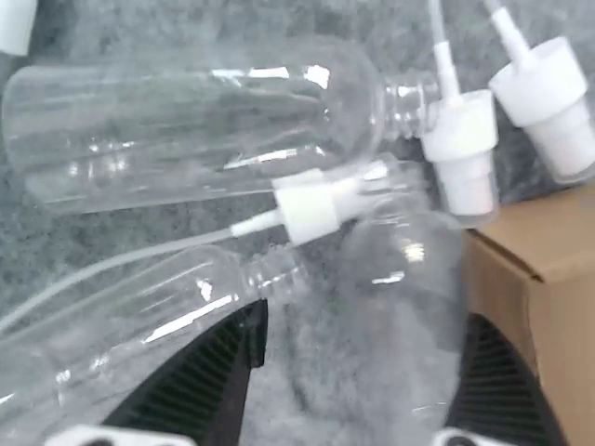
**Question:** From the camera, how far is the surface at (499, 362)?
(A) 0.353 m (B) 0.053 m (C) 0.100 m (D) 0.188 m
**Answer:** C

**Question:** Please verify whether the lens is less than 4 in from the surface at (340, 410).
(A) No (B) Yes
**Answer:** A

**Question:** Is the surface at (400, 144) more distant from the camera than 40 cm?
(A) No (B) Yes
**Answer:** A

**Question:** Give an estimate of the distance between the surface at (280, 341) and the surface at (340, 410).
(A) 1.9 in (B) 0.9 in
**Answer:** A

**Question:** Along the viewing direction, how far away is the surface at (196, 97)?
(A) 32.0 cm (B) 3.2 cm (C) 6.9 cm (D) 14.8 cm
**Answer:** D

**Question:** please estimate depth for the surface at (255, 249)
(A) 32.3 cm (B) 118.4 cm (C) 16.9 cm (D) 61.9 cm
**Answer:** C

